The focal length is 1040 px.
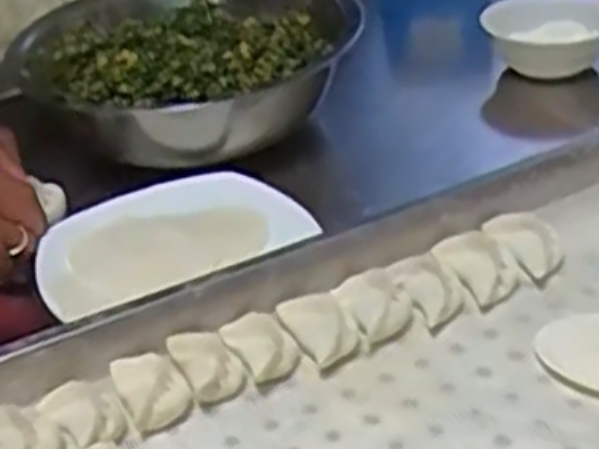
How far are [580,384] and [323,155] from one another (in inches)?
14.30

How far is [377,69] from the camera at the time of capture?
1.164 m

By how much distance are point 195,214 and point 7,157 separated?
166 millimetres

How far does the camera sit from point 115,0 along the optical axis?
3.054ft

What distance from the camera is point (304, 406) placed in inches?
22.68

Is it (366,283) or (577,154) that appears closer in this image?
(366,283)

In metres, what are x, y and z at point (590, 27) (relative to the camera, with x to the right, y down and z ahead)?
(0.254, -0.172, 0.926)

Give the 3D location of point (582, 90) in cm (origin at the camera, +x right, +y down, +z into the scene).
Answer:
(24.7, -11.8, 92.4)

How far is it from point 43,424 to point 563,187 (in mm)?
375

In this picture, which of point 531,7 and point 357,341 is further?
point 531,7

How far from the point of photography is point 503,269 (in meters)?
0.643

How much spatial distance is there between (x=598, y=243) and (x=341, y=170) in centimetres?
23.6

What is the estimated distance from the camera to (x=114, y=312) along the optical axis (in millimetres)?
595

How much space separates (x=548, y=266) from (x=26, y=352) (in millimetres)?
316

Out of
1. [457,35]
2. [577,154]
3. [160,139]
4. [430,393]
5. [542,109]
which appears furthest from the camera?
[457,35]

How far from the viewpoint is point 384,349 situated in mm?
611

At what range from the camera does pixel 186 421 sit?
0.570 metres

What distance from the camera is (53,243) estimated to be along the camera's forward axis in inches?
28.33

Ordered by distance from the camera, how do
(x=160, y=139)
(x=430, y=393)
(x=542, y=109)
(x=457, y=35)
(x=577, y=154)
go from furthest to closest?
(x=457, y=35)
(x=542, y=109)
(x=160, y=139)
(x=577, y=154)
(x=430, y=393)

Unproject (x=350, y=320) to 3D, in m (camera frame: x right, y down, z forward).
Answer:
(0.029, 0.055, 0.598)

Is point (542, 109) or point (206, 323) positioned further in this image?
point (542, 109)

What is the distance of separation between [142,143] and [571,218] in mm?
326

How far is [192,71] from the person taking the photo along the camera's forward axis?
0.814 meters
